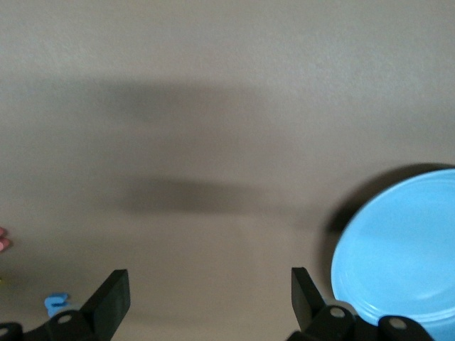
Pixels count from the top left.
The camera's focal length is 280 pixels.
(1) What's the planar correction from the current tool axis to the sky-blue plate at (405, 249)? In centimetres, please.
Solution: right: 18.9 centimetres, down: 3.0 centimetres
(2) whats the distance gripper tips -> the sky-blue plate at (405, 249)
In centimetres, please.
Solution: 21.8 centimetres
